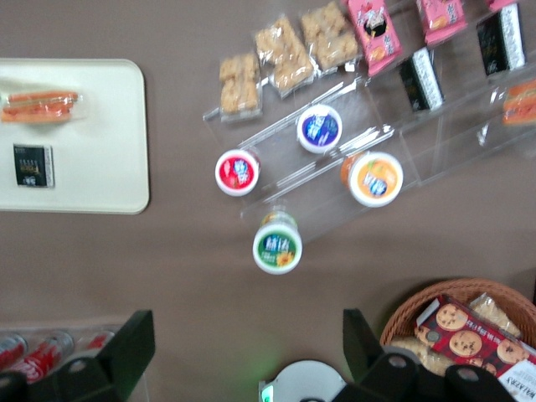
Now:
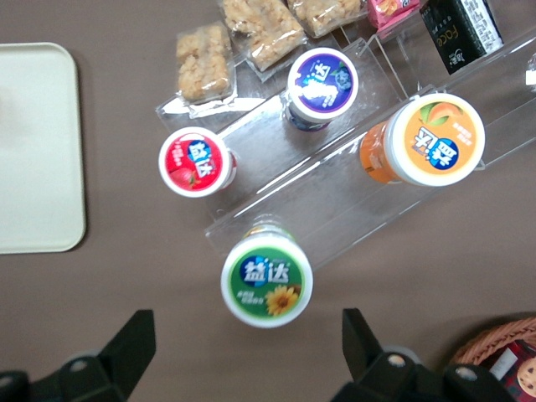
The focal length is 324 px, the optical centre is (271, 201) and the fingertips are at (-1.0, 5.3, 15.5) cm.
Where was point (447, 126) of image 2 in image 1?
[381, 172]
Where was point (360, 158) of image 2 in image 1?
[340, 175]
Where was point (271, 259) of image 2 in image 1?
[280, 236]
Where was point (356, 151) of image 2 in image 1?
[338, 169]
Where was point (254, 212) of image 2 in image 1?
[271, 202]
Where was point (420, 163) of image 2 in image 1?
[365, 192]
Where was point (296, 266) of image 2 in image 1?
[293, 241]
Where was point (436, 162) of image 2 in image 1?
[374, 191]
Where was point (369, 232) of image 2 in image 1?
[343, 220]
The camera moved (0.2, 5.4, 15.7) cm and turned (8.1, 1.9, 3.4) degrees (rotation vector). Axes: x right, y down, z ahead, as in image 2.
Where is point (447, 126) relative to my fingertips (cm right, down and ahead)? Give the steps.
Match in image 1: (381, 172)
Lens distortion: small
Without the rotation = (381, 172) rotated by (-8.1, -1.9, -3.4) degrees = (368, 212)
Parallax in y = 212 - 126 = 86 px
Pixels from centre = 212 - 201 = 11 px
Depth = (focal length * move down - pixels from centre * move ahead) / parallax = (324 * 5.4 - 11 * 15.7) / 86 = (1749.6 - 172.7) / 86 = 1576.9 / 86 = 18.3 cm
Right of the camera = (x - centre x) * depth / focal length = (447 - 271) * 18.3 / 324 = 9.9 cm
Down from the camera = (y - centre y) * depth / focal length = (126 - 201) * 18.3 / 324 = -4.2 cm
Offset = (right, down, depth) - fingertips = (9.9, -4.2, 18.3) - (-1.0, 5.3, 15.5) = (10.9, -9.5, 2.8) cm
Between the fingers? no
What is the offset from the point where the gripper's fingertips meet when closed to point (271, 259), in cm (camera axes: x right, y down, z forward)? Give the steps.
Match in image 1: (280, 236)
Lens distortion: small
Without the rotation = (280, 236) rotated by (-8.1, -1.9, -3.4) degrees = (273, 283)
Parallax in y = 283 - 259 = 24 px
Pixels from centre = 283 - 201 = 82 px
Depth = (focal length * move down - pixels from centre * move ahead) / parallax = (324 * 5.4 - 82 * 15.7) / 24 = (1749.6 - 1287.4) / 24 = 462.2 / 24 = 19.3 cm
Right of the camera = (x - centre x) * depth / focal length = (271 - 271) * 19.3 / 324 = 0.0 cm
Down from the camera = (y - centre y) * depth / focal length = (259 - 201) * 19.3 / 324 = 3.5 cm
Offset = (right, down, depth) - fingertips = (0.0, 3.5, 19.3) - (-1.0, 5.3, 15.5) = (1.0, -1.8, 3.8) cm
Between the fingers? no
